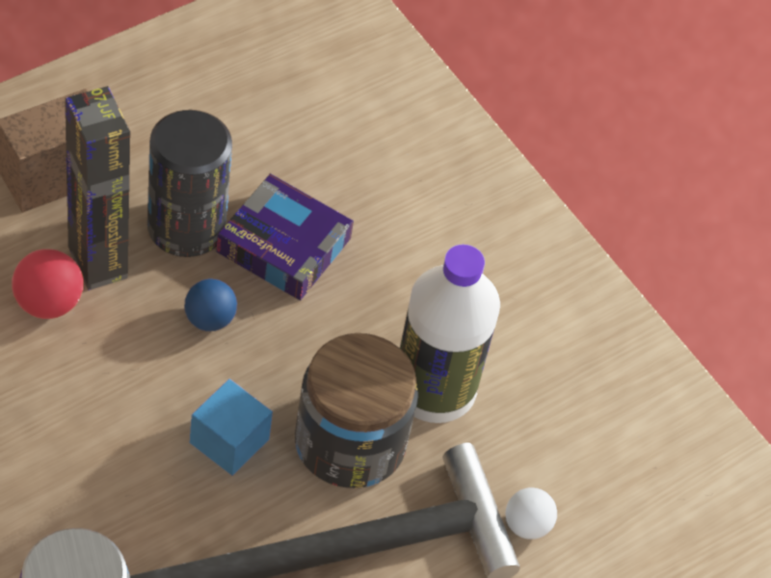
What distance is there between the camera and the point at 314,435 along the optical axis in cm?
165.2

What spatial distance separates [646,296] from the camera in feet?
8.862

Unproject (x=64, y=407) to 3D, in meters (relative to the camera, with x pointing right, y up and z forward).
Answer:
(-0.255, -0.094, 1.711)

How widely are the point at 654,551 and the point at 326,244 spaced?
0.371m

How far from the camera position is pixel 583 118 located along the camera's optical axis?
285.4cm

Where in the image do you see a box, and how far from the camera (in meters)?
(97, 186), 1.664 meters

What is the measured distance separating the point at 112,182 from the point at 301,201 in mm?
204

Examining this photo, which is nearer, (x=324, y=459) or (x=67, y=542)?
(x=67, y=542)

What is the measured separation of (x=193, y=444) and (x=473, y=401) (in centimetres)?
23.1

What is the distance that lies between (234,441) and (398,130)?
0.380m

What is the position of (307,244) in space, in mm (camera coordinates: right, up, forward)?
(-65, 37, 1792)

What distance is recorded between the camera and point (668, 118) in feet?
9.415

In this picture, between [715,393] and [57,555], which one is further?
[715,393]

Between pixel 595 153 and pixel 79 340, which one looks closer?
pixel 79 340

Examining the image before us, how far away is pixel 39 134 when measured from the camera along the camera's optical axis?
5.803 feet

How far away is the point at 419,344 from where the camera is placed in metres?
1.663

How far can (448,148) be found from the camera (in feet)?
6.240

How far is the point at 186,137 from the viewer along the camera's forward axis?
172.3 cm
